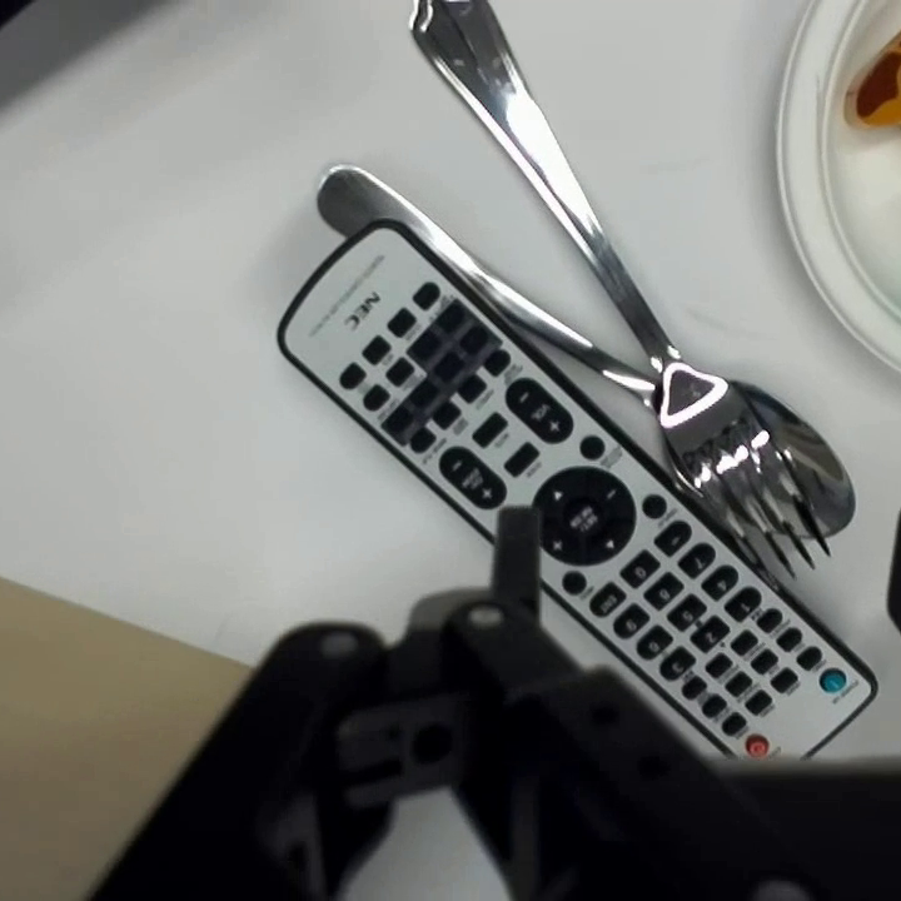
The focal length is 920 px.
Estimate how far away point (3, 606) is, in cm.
27.5
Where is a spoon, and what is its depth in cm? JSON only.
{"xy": [358, 202], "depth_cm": 25.8}
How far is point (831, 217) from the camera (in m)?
0.253
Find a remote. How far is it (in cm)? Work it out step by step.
Position in the image: (436, 377)
Edge pixels: (321, 267), (829, 737)
Apparent size = √((829 - 321)² + (737 - 267)²) = 692 px
Physical size ≈ 20.1 cm
Distance = focal length · physical size / apparent size = 920 · 20.1 / 692 = 26.7 cm
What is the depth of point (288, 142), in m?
0.256
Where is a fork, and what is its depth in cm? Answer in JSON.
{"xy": [731, 467], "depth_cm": 26.6}
